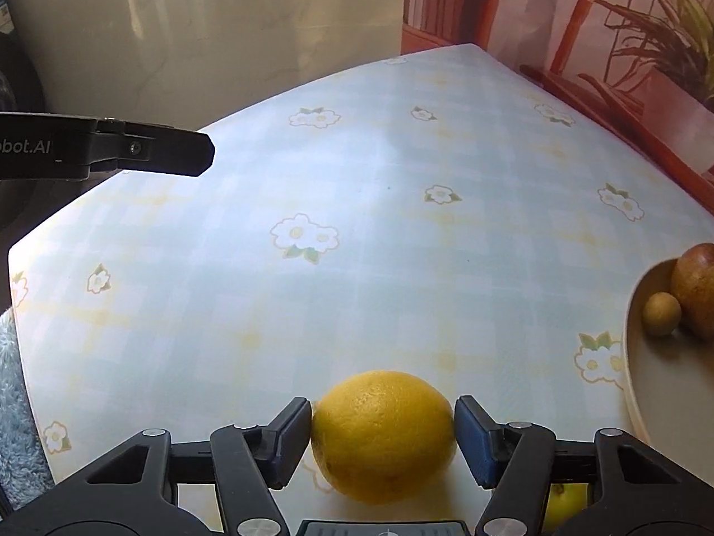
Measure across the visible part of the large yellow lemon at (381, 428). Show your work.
Physical span ≈ 4.5 cm
Endpoints: (376, 370), (388, 502)
Span in pixels = √((388 − 376)² + (502 − 370)²) = 133 px
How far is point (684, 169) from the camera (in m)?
0.410
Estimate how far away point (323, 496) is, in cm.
18.2
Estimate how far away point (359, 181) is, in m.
0.302
